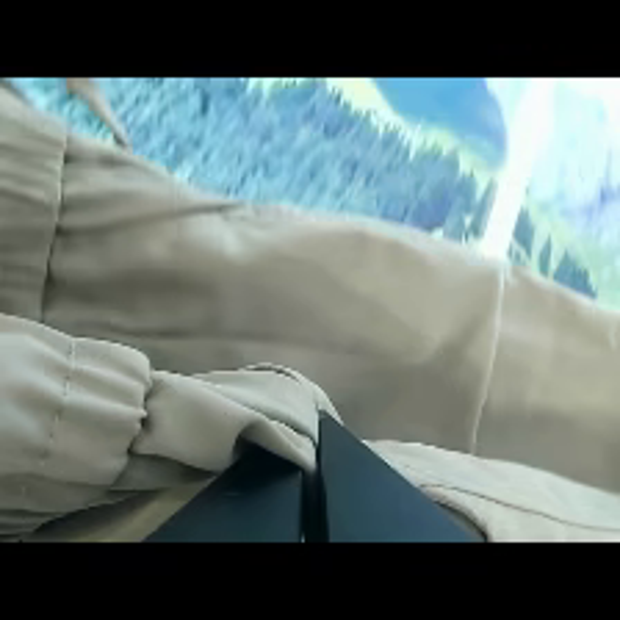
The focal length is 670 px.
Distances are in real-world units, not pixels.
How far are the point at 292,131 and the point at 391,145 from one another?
0.07 meters

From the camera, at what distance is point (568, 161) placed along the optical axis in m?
0.51

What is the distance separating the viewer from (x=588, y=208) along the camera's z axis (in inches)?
20.53

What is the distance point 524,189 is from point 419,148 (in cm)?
10.4

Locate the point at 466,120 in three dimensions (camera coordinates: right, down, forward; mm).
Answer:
(120, -136, 451)

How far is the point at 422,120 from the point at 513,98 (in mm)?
97

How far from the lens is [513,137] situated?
1.564 feet

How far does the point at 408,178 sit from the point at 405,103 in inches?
1.93

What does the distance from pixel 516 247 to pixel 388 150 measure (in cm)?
12.7

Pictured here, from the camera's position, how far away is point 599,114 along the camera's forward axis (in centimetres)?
53.7

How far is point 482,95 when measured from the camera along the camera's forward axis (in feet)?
1.52

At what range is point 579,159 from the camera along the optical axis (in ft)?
1.71

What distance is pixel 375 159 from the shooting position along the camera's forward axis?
1.324 ft

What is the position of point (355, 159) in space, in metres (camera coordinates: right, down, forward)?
(0.040, -0.096, 0.395)

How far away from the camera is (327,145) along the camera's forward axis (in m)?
0.39

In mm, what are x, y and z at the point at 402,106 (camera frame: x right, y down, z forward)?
(72, -136, 420)

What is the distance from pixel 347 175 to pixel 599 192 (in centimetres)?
25.6

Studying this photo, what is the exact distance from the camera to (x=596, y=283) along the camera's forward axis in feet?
1.71
